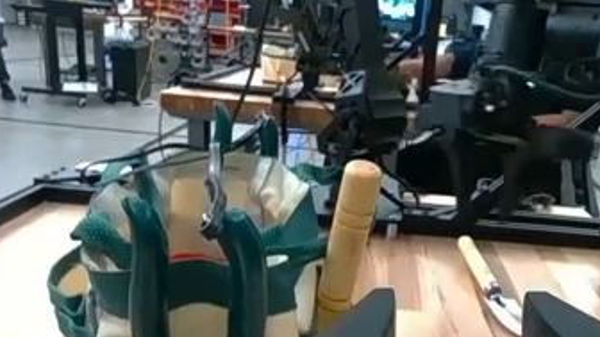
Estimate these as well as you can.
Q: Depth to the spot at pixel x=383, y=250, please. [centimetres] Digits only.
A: 65.3
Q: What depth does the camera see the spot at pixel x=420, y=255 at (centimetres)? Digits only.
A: 63.7
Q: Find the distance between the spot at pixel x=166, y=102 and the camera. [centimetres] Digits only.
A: 177.7
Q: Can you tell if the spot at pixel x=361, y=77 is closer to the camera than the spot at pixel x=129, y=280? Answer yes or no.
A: No
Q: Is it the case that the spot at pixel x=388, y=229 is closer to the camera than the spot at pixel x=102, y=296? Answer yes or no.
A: No
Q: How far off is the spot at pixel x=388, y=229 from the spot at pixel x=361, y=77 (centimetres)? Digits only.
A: 18.2
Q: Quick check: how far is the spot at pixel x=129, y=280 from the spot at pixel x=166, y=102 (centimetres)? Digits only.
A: 159.5
